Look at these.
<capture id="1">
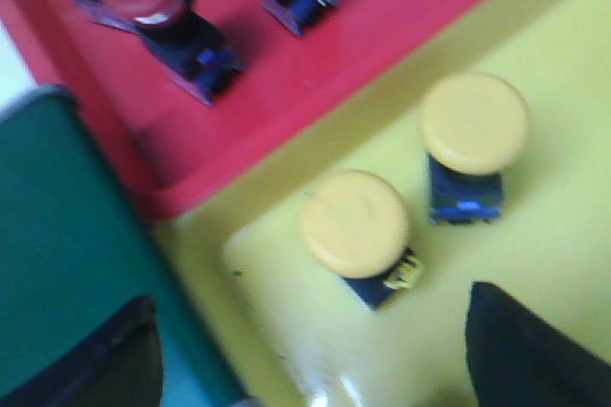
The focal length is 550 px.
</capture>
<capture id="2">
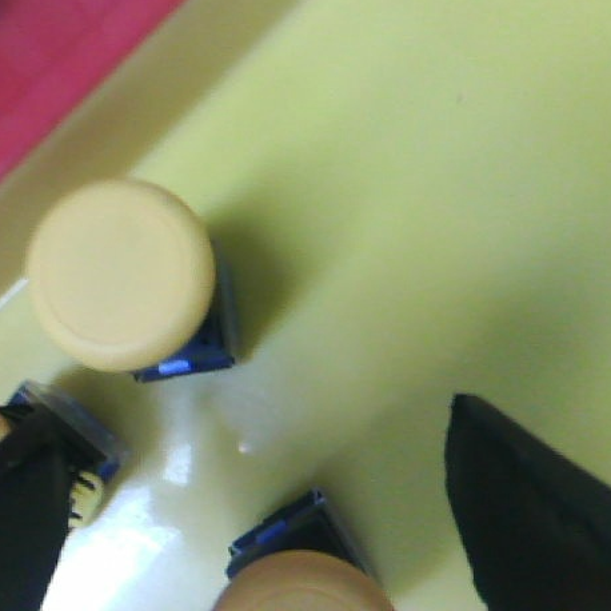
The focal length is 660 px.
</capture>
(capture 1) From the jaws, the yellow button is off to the right as seen in the photo.
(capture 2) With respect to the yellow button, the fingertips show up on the right side of the frame.
